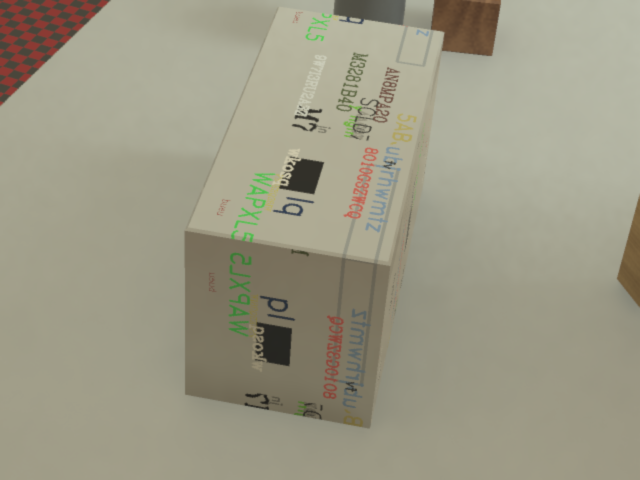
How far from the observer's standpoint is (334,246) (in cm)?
40.5

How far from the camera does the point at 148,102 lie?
1.893 ft

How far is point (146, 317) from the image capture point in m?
0.48

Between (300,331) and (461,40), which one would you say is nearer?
(300,331)

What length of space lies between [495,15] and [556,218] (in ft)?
0.37

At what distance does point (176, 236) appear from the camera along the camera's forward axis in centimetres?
51.4

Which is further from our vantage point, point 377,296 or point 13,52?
point 13,52

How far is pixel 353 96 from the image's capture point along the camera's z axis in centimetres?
46.4

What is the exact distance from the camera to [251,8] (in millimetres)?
638

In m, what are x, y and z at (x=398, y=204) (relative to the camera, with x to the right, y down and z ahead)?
(0.024, -0.011, 0.422)

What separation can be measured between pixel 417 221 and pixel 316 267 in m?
0.13

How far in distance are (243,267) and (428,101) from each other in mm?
96

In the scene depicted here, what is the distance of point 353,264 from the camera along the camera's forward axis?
1.324 feet

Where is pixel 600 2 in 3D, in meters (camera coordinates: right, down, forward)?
(0.133, -0.113, 0.661)

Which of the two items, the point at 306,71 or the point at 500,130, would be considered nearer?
the point at 306,71

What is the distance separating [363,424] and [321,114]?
10.1 centimetres

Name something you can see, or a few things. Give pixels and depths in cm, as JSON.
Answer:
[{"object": "box", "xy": [310, 218], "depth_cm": 41.4}]

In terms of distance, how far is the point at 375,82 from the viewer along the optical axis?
471mm
